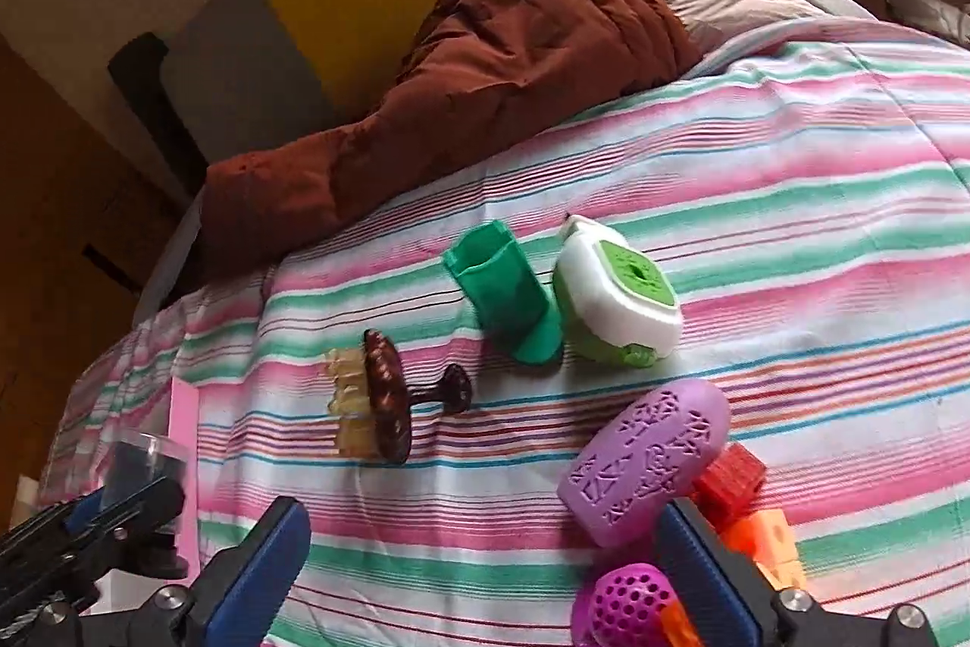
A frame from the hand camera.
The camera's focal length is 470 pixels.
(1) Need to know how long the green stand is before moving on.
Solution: It's 73 millimetres long.
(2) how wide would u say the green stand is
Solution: Close to 34 millimetres.
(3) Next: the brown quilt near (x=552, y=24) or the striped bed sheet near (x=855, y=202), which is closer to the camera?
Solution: The striped bed sheet is the nearer one.
